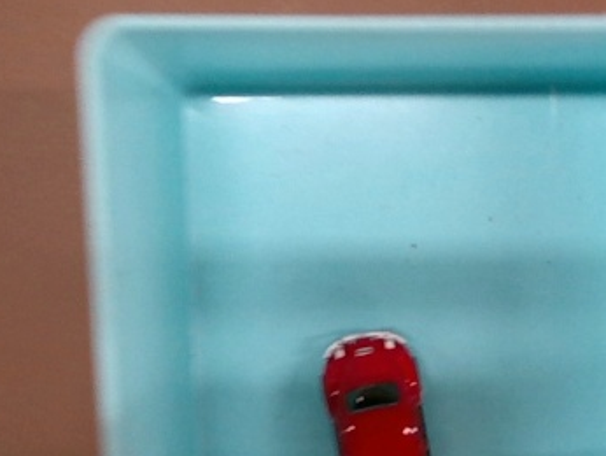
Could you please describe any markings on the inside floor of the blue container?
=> The floor is mostly plain, with a few tiny dark specks.
For this image, is the surface at <53, 432> less than 70 cm away from the camera? Write 1 for yes and 0 for no.
=> 1
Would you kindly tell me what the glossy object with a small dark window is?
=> A red toy car.
Estimate the depth separation of the surface at <268, 355> relative to the toy @ <380, 442>. Tell me briefly.
=> Depth difference is 4.6 cm.
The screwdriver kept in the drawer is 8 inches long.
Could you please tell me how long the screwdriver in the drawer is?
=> 8 inches.
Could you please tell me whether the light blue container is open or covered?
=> The light blue container is open at the top.
